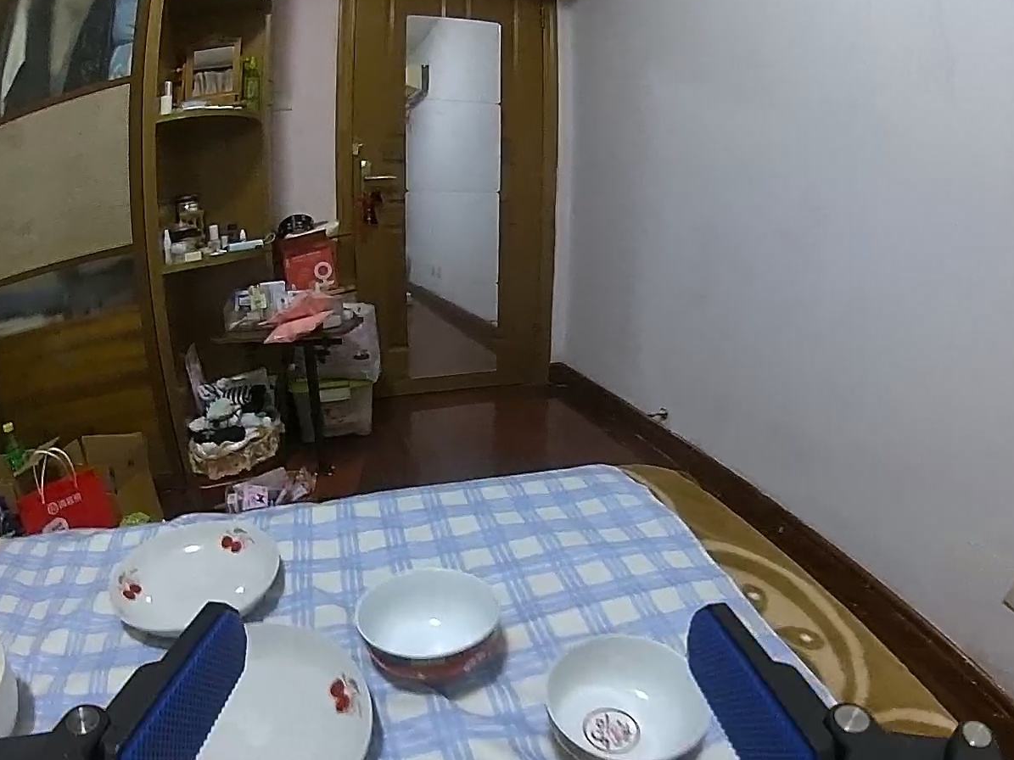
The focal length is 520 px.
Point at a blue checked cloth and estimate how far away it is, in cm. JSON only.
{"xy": [579, 553], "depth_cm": 51.0}
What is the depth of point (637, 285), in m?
1.726
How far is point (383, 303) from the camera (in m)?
2.012
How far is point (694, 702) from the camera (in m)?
0.304
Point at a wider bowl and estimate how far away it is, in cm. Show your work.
Location: (428, 626)
Edges: (358, 630), (497, 622)
Apparent size = sqrt((497 - 358)**2 + (630 - 622)**2) = 139 px
Real size ~ 10.7 cm
Distance = focal length * real size / apparent size = 520 * 10.7 / 139 = 40.0 cm
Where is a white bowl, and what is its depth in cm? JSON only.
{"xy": [627, 706], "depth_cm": 34.1}
